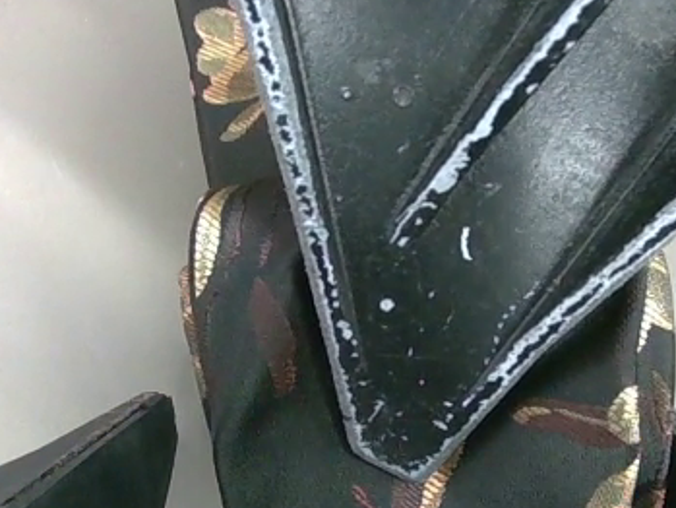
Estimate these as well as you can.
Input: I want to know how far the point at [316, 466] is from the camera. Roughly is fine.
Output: 10 cm
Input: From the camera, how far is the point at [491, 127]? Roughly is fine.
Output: 8 cm
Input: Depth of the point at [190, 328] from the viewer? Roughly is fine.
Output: 10 cm
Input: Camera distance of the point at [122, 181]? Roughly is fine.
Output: 17 cm
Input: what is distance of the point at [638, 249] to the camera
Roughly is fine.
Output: 8 cm
